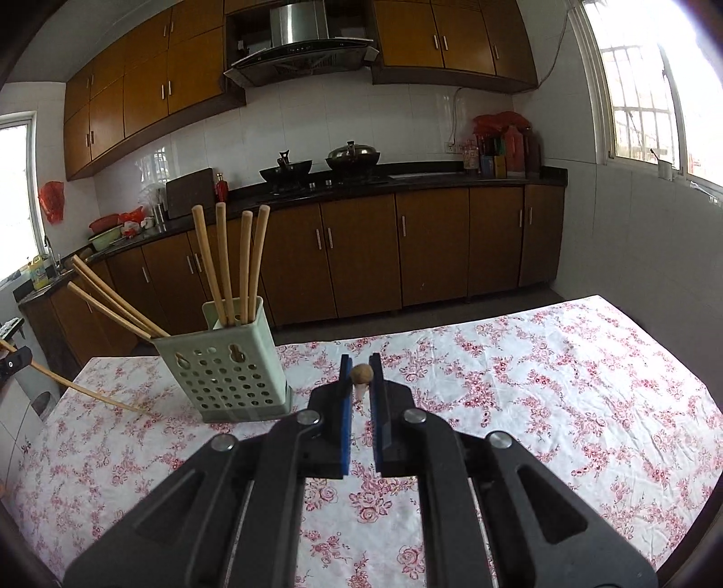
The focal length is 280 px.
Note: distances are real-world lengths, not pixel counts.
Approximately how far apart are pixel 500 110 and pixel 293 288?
6.546ft

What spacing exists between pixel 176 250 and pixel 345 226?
961 mm

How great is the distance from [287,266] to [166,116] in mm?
1259

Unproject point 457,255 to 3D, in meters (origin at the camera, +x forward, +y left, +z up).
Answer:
(1.480, -0.547, 0.224)

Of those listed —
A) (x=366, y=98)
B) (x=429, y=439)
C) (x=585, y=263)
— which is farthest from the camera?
(x=366, y=98)

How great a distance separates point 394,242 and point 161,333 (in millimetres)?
1284

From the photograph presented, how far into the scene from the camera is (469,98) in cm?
154.5

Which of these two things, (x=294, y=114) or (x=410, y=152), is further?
(x=410, y=152)

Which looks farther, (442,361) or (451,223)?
(451,223)

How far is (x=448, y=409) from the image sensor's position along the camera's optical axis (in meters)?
0.296

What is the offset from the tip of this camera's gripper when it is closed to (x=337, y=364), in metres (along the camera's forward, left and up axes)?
(0.264, 0.033, -0.064)

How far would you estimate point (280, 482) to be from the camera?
5.3 centimetres

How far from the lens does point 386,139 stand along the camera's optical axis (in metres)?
1.670

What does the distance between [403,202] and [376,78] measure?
3.033ft

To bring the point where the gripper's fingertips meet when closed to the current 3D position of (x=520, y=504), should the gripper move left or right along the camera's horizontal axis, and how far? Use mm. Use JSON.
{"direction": "right", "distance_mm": 36}

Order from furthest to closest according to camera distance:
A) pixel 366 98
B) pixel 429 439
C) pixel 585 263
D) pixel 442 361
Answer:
pixel 366 98
pixel 585 263
pixel 442 361
pixel 429 439

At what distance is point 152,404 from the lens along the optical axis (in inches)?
12.52

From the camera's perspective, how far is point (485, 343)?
39.4 centimetres

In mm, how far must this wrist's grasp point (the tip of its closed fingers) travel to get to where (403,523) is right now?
175

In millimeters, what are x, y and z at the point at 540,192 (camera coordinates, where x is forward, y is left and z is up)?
(1334, -1087, 620)

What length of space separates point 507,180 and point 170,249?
6.350ft

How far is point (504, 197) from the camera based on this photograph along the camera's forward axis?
1340 mm

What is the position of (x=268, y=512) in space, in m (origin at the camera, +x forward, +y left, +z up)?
(0.043, 0.019, -0.046)

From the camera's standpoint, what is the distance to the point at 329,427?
78mm

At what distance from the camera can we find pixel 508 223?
4.625ft

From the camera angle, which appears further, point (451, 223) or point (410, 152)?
point (410, 152)

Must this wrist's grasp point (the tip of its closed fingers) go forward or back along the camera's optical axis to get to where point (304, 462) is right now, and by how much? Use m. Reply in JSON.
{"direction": "back", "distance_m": 0.064}
